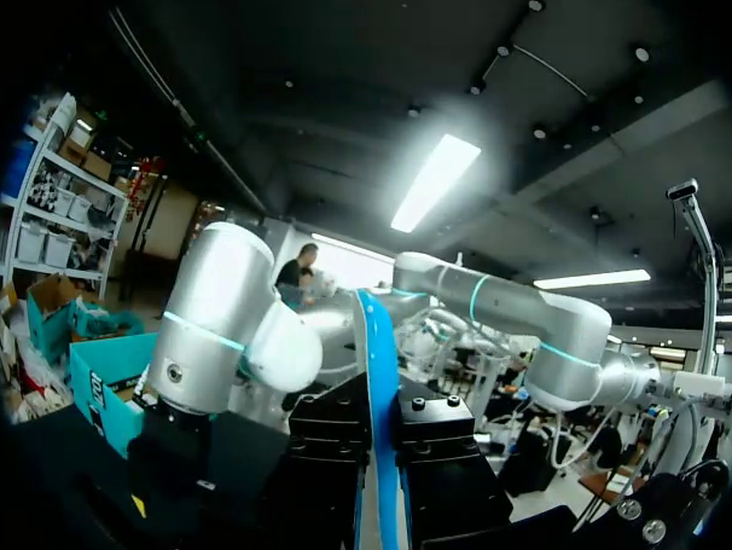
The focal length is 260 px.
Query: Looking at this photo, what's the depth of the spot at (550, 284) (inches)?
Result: 129.4 inches
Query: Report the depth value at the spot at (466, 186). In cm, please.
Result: 264.4 centimeters
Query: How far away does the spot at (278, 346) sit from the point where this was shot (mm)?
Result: 272 millimeters
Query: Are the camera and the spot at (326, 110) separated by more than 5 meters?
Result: no
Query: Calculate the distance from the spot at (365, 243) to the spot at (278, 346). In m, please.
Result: 4.476 meters
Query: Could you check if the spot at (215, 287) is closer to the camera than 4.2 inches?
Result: no
